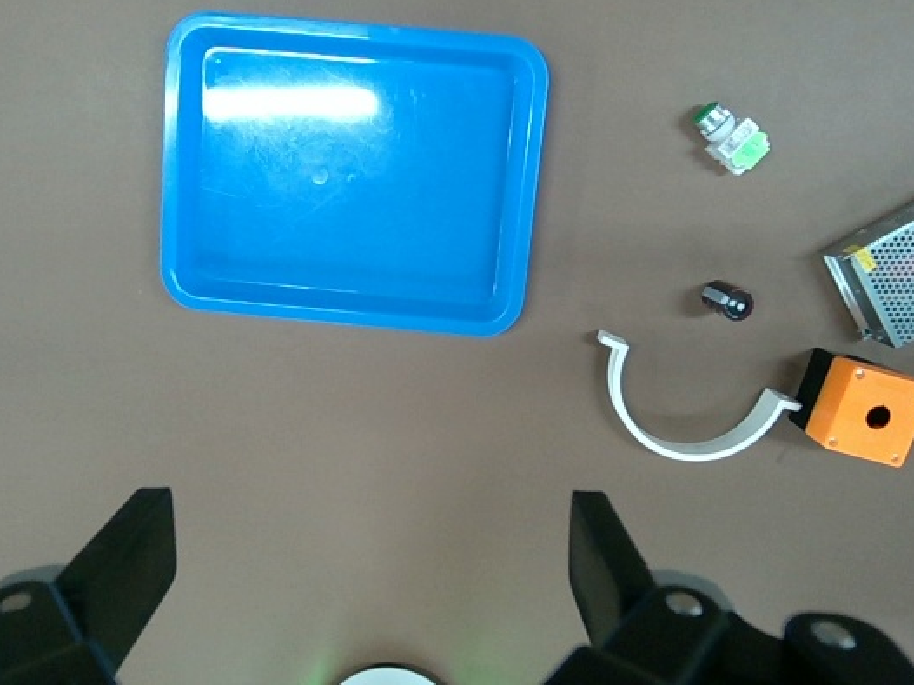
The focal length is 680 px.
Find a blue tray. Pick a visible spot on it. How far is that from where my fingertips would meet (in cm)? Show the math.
Where the fingertips would meet: at (371, 530), depth ≈ 16.4 cm
Blue tray: at (351, 164), depth ≈ 62.3 cm
Ahead = object depth - fingertip depth = 62.3 - 16.4 = 45.9 cm
Right of the fingertips ≈ -4.7 cm
Down from the fingertips ≈ -16.5 cm
Total distance = √(ahead² + right² + down²) = √(45.9² + (-4.7)² + (-16.5)²) = 49.0 cm
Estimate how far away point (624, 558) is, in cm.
11.9
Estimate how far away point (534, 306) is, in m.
0.640
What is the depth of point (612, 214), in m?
0.623
